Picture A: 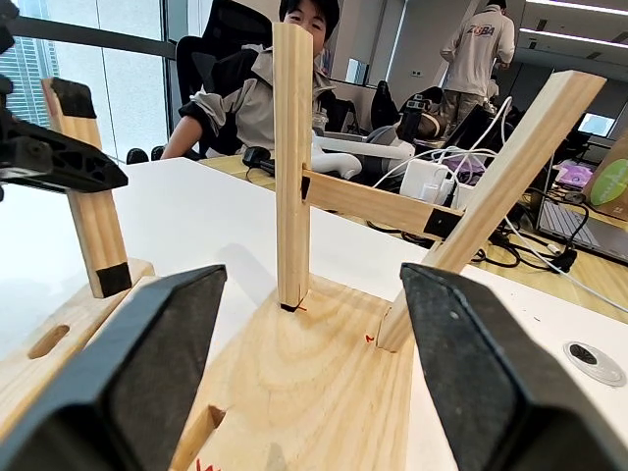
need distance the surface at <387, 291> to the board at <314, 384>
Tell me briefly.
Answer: Around 0.180m.
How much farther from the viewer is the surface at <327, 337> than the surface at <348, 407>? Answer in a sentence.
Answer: My estimate is 0.049m.
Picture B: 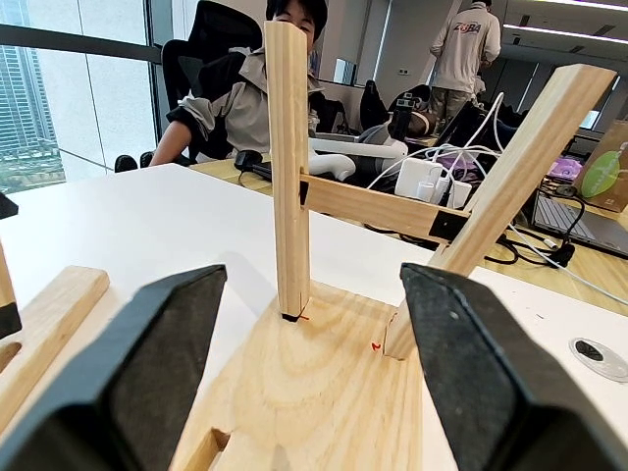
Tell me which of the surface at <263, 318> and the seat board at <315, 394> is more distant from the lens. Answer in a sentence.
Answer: The surface at <263, 318>, it's more distant.
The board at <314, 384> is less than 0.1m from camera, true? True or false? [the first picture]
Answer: False
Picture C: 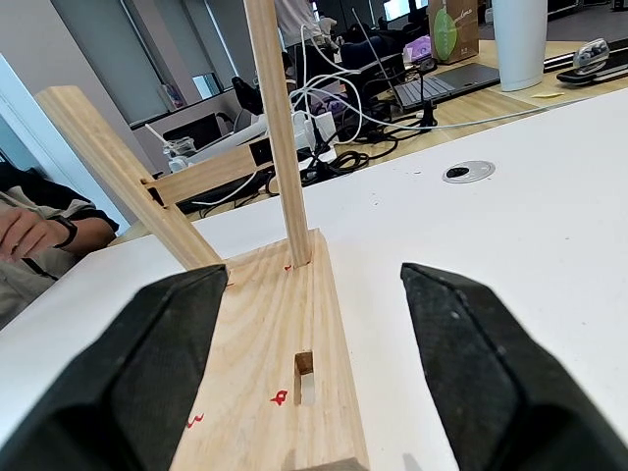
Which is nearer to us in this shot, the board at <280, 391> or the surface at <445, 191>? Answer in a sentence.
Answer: It's the board at <280, 391>.
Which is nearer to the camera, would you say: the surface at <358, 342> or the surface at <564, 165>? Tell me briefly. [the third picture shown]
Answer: The surface at <358, 342>.
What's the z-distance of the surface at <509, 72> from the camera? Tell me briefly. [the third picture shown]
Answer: 0.574m.
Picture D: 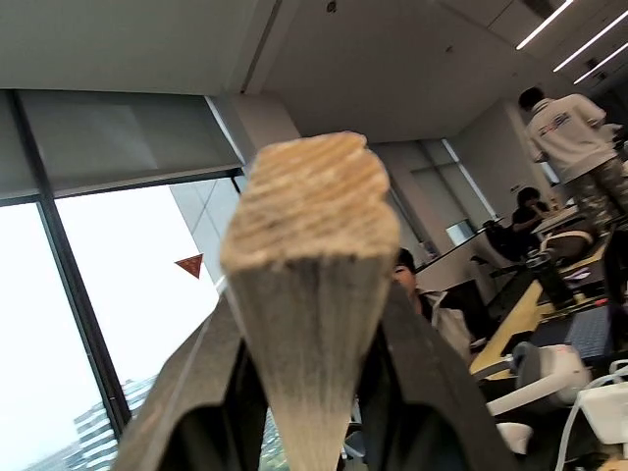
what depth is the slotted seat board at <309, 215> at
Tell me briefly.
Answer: Roughly 0.059m.
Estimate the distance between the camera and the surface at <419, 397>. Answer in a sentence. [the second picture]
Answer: The surface at <419, 397> sits about 0.205m away.
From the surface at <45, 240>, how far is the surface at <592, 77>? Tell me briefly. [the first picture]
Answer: ~0.478m
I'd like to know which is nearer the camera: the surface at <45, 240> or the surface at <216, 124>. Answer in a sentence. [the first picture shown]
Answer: The surface at <45, 240> is nearer the lens.
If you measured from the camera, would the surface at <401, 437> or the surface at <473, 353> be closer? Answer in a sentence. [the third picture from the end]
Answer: Pretty sure it's the surface at <473, 353>.
